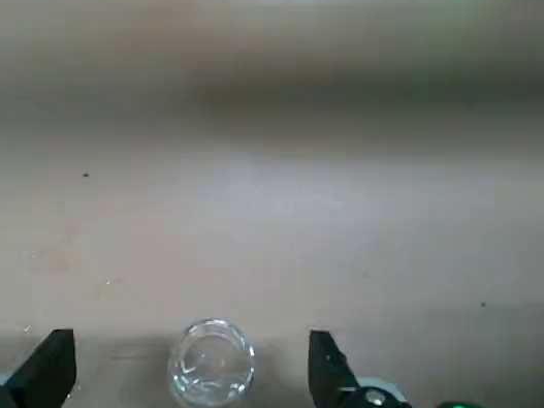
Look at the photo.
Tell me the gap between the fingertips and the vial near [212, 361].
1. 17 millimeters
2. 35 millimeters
2. 35 millimeters
